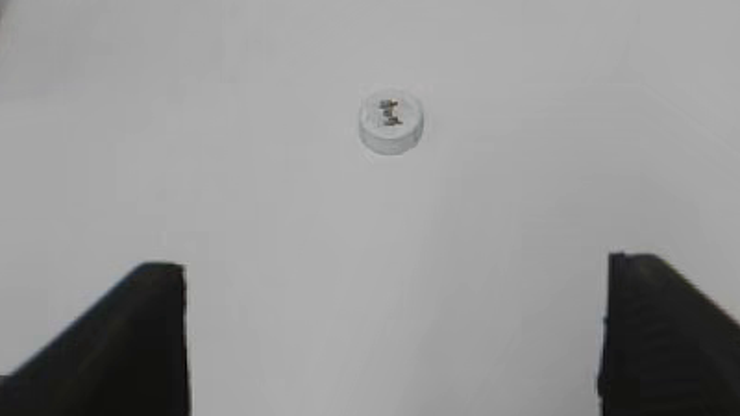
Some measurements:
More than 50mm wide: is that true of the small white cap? no
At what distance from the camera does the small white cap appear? 416mm
